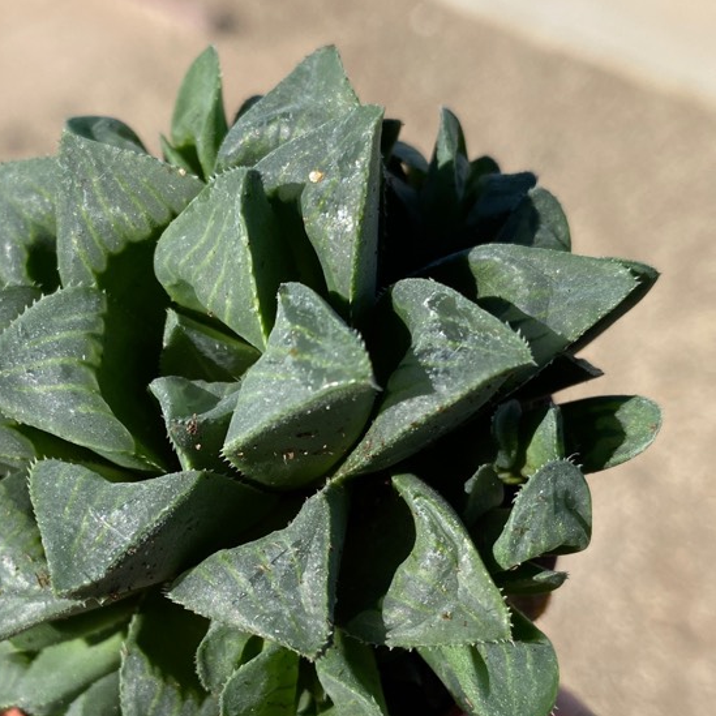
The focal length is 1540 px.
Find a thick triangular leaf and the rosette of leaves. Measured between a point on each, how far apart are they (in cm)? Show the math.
Thick triangular leaf: at (134, 524), depth: about 12.9 cm
Rosette of leaves: at (256, 446), depth: about 12.9 cm
Offset across the image: about 1.2 cm
Depth offset = 12.9 - 12.9 = 0.0 cm
Straight-line distance = sqrt(offset across the image^2 + depth offset^2) = sqrt(1.2^2 + 0.0^2) = 1.2 cm
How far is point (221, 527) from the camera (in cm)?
13.8
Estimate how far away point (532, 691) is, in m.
0.137
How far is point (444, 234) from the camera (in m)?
0.149
